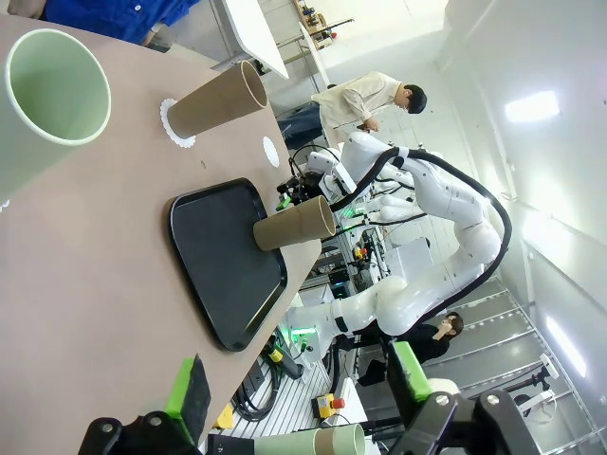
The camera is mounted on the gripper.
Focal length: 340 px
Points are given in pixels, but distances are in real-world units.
- Compute the norm of the vector from the spot at (155, 296) to the spot at (191, 154).
- 0.28 metres
- Range to the spot at (576, 204)?
- 2.47 metres
- Which one is deeper in the image, the spot at (483, 316) or the spot at (179, 40)?
- the spot at (483, 316)
- Estimate, in the real 3D scene, the distance from the spot at (576, 55) to the spot at (179, 40).
- 3.16 metres
